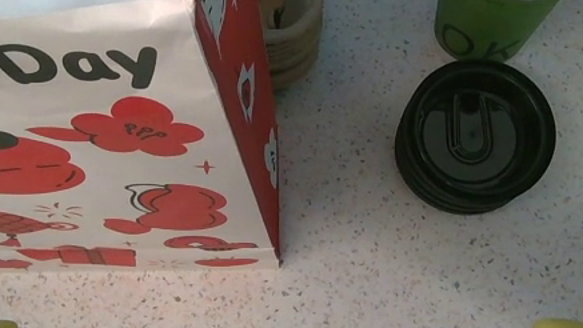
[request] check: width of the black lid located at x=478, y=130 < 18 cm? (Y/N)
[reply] Y.
